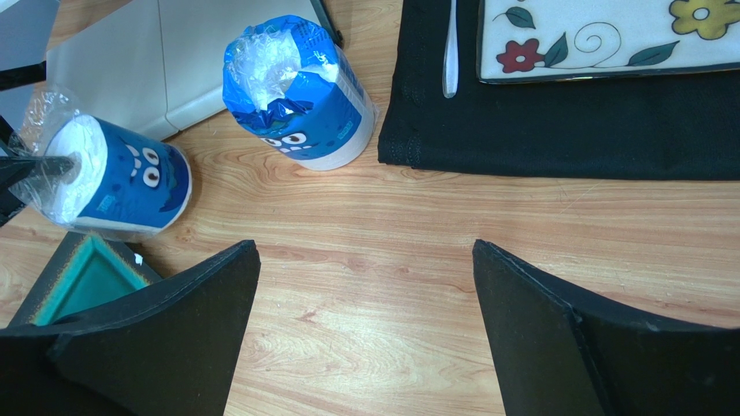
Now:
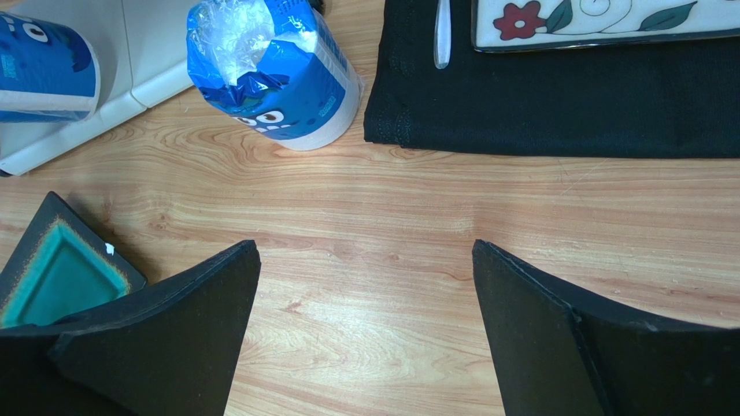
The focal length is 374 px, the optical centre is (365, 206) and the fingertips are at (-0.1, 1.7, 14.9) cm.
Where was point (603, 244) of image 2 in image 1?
[601, 259]
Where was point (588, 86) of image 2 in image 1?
[583, 115]
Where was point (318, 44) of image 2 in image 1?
[339, 75]
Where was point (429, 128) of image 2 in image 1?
[437, 151]
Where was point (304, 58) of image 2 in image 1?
[327, 87]
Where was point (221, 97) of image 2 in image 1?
[252, 120]
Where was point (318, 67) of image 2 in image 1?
[338, 95]
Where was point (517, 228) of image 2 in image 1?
[519, 244]
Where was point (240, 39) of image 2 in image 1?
[270, 70]
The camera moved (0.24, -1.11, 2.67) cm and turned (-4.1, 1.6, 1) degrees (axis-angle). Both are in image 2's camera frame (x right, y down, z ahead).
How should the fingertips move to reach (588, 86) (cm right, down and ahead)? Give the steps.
Match in image 1: (583, 115)
Lens distortion: small
Corrected for the turn = (583, 115) rotated by (4.1, -1.6, -1) degrees = (572, 84)
Shift in x = 572 − 588 = -16 px
Pixels from centre = 572 − 365 = 207 px
Depth = (focal length × move right − pixels from centre × move ahead) / shift = (374 × 0.24 − 207 × 2.67) / (-16) = (89.76 − 552.69) / (-16) = -462.93 / (-16) = 28.9 cm
Right of the camera ≈ 17.5 cm
Down from the camera ≈ -9.4 cm
From the fingertips = (right, down, depth) − fingertips = (17.5, -9.4, 28.9) − (-0.1, 1.7, 14.9) = (17.6, -11.1, 14.0) cm
Between the fingers? no
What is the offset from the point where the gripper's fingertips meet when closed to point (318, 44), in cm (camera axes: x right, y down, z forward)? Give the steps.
Match in image 1: (339, 75)
Lens distortion: small
Corrected for the turn = (339, 75) rotated by (4.1, -1.6, -1) degrees = (325, 44)
Shift in x = 325 − 318 = 7 px, too small to triangulate
Depth ≈ 27.2 cm
Right of the camera = (x − centre x) × depth / focal length = (318 − 365) × 27.2 / 374 = -3.4 cm
Down from the camera = (y − centre y) × depth / focal length = (44 − 206) × 27.2 / 374 = -11.8 cm
From the fingertips = (right, down, depth) − fingertips = (-3.4, -11.8, 27.2) − (-0.1, 1.7, 14.9) = (-3.3, -13.5, 12.3) cm
Between the fingers? no
